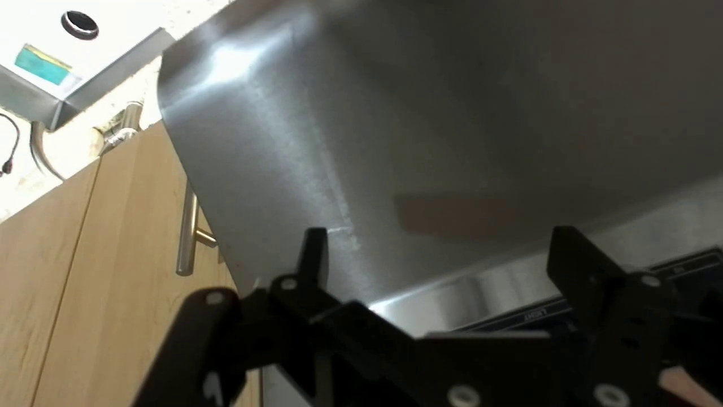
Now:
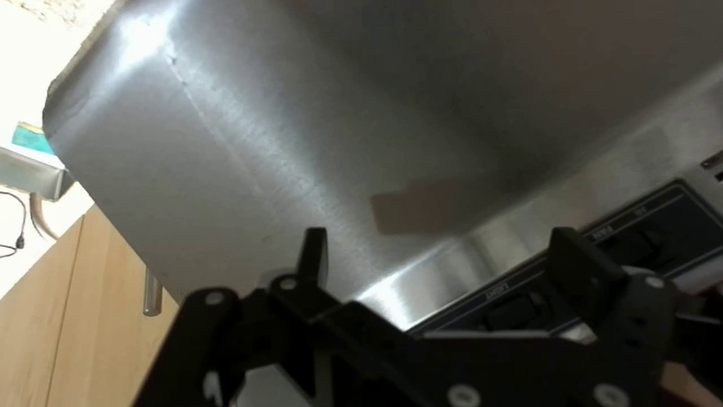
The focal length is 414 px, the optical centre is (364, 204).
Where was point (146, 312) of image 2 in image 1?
[178, 271]
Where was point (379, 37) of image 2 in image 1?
[489, 77]
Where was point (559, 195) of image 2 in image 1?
[604, 239]
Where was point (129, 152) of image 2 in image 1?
[231, 134]
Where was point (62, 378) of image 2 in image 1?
[69, 316]
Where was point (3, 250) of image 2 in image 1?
out of view
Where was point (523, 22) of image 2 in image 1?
[618, 88]
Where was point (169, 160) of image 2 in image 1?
[265, 148]
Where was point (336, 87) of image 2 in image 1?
[437, 112]
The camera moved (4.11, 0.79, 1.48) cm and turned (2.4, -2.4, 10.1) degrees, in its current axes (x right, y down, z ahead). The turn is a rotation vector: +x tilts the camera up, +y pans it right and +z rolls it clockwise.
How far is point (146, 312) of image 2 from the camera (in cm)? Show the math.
Same point in image 1: (178, 271)
Lens distortion: small
Without the rotation = (178, 271) rotated by (-2.4, 2.4, -10.1) degrees = (213, 317)
Parallax in x = 213 - 146 = 67 px
Pixels from centre = 213 - 364 = -151 px
Depth = (focal length × move right - pixels from centre × move ahead) / parallax = (414 × 4.11 - (-151) × 1.48) / 67 = (1701.54 - (-223.48)) / 67 = 1925.02 / 67 = 28.7 cm
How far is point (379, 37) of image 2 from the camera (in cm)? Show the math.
Same point in image 1: (489, 77)
Lens distortion: small
Without the rotation = (489, 77) rotated by (-2.4, 2.4, -10.1) degrees = (483, 73)
Parallax in x = 483 - 379 = 104 px
Pixels from centre = 483 - 364 = 119 px
Depth = (focal length × move right - pixels from centre × move ahead) / parallax = (414 × 4.11 - 119 × 1.48) / 104 = (1701.54 - 176.12) / 104 = 1525.42 / 104 = 14.7 cm
